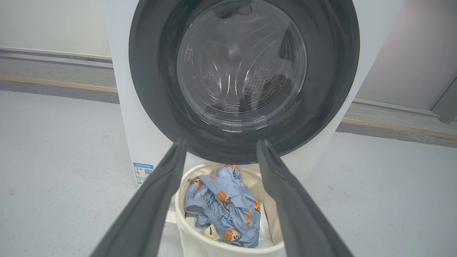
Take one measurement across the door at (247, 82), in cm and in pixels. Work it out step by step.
Physical size: about 49.3 cm
Edges: (133, 82), (352, 82)
Size in the image = 352 - 133 = 219 px
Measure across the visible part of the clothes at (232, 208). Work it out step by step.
Physical size: about 16.1 cm
Edges: (205, 225), (253, 195)
Size in the image = sqrt((253 - 205)^2 + (225 - 195)^2) = 57 px
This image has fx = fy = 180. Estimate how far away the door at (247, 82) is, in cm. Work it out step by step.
Depth = focal length * physical size / size in the image = 180 * 49.3 / 219 = 40.5 cm
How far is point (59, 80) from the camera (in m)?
1.129
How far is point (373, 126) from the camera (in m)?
1.247
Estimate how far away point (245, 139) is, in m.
0.494
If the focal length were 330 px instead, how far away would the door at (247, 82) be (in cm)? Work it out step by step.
Depth = focal length * physical size / size in the image = 330 * 49.3 / 219 = 74.3 cm
